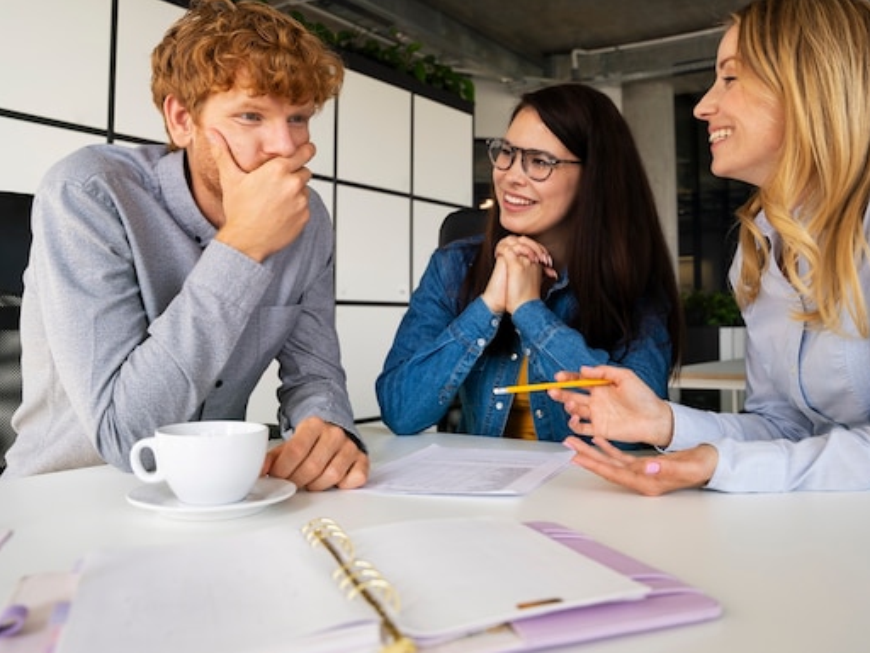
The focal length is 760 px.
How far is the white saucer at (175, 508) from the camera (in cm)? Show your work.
Edges: (126, 500), (296, 493)
Actual size ≈ 16.2 cm
Size in pixels = √((296 − 126)² + (500 − 493)²) = 170 px
Distance from the camera = focal length × actual size ÷ size in pixels = 760 × 16.2 ÷ 170 = 72.4 cm
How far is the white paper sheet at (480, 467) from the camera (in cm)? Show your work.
Edges: (373, 468), (564, 468)
Actual size ≈ 23.9 cm
Size in pixels = 564 − 373 = 191 px
Distance from the camera = focal length × actual size ÷ size in pixels = 760 × 23.9 ÷ 191 = 95.1 cm
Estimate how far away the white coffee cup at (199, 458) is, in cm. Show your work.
Edges: (128, 459), (265, 459)
Actual size ≈ 12.9 cm
Size in pixels = 265 − 128 = 137 px
Distance from the camera = focal length × actual size ÷ size in pixels = 760 × 12.9 ÷ 137 = 71.6 cm
